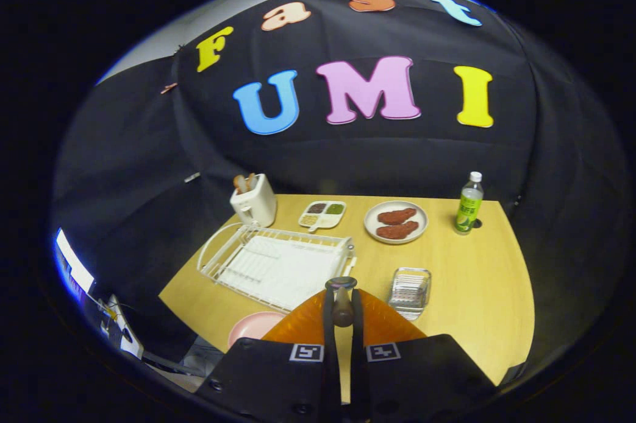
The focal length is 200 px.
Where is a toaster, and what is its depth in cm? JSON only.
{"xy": [253, 202], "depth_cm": 64.9}
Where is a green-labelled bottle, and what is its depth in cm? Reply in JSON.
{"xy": [469, 204], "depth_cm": 47.7}
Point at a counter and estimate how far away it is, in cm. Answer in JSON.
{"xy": [486, 271], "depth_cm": 40.7}
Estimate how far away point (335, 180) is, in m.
0.89
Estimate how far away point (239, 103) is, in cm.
69.6
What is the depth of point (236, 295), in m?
0.46
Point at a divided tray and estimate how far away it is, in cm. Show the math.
Pixel: (322, 214)
Opposite edges: (300, 216), (342, 216)
Span in pixels = 342 − 300 = 42 px
Real span ≈ 16.2 cm
Depth = focal length × real span / span in pixels = 200 × 16.2 / 42 = 77.1 cm
